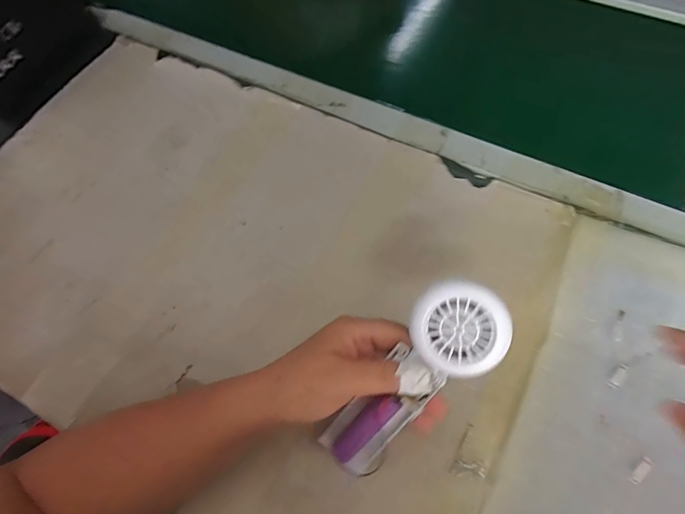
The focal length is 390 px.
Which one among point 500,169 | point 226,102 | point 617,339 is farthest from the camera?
point 226,102

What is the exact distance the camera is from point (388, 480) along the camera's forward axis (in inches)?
11.84

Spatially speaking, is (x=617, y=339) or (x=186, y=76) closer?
(x=617, y=339)

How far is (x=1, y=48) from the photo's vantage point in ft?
1.463

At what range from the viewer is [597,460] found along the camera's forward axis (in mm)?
297

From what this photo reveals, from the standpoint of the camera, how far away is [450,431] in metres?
0.313

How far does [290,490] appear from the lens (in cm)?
30.1

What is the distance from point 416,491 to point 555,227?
0.269 metres

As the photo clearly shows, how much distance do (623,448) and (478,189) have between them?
254 mm

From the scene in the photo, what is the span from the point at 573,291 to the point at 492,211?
0.106 meters

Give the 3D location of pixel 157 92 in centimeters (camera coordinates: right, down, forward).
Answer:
(-22.3, -19.9, 47.4)

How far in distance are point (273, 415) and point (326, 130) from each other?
315mm

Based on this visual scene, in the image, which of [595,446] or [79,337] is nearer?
[595,446]

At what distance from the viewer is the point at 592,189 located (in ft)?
1.301

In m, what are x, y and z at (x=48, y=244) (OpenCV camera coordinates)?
(-0.308, -0.013, 0.412)

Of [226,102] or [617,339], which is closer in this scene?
[617,339]

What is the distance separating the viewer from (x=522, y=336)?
1.123ft

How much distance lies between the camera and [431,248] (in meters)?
0.389

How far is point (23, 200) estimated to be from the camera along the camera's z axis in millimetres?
458

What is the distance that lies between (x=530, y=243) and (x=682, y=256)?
0.435 feet

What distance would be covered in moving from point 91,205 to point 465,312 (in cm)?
42.9

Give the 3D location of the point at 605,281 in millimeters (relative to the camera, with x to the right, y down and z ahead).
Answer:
(239, 22, 354)

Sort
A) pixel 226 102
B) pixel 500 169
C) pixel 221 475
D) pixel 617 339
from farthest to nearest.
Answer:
pixel 226 102 → pixel 500 169 → pixel 617 339 → pixel 221 475
